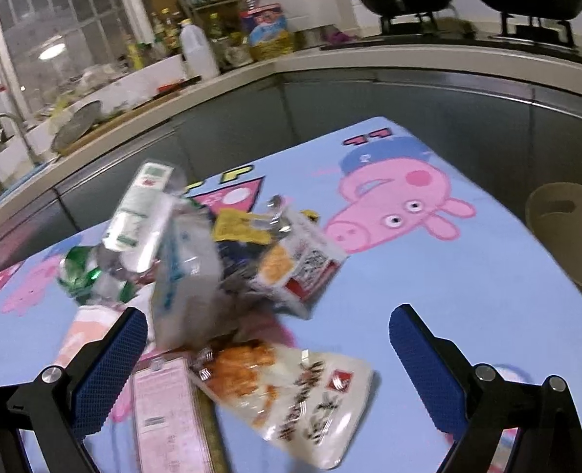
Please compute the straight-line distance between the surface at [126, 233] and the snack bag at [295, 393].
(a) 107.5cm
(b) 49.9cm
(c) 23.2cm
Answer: (c) 23.2cm
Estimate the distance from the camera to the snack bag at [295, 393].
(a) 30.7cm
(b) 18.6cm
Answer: (b) 18.6cm
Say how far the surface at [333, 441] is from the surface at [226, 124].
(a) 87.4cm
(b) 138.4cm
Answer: (a) 87.4cm
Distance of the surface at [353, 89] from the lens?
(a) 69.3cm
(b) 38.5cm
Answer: (a) 69.3cm
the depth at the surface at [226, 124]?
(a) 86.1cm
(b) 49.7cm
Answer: (a) 86.1cm
